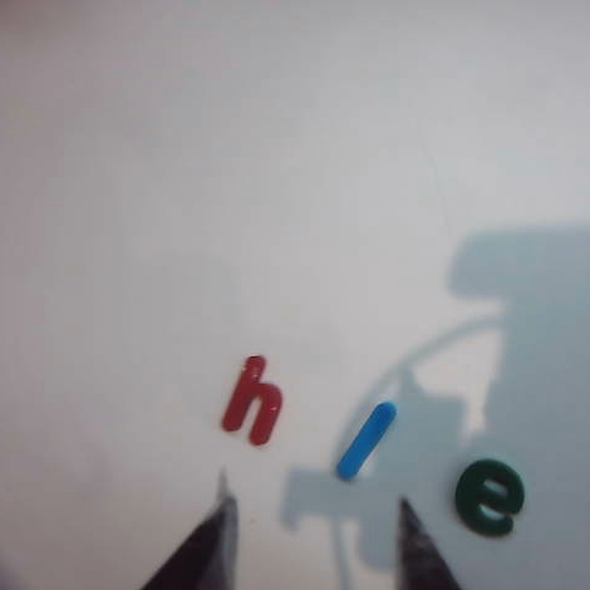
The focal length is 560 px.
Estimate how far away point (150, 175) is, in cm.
26.5
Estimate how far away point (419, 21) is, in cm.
23.6
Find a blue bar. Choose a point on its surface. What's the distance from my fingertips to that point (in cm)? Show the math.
Where the fingertips would meet: pixel (313, 510), depth ≈ 9.6 cm
Blue bar: pixel (385, 412), depth ≈ 20.5 cm
Ahead = object depth − fingertip depth = 20.5 − 9.6 = 10.9 cm
Right of the fingertips ≈ 1.6 cm
Down from the fingertips ≈ 0.7 cm
Total distance = √(ahead² + right² + down²) = √(10.9² + 1.6² + 0.7²) = 11.0 cm
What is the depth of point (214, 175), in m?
0.253
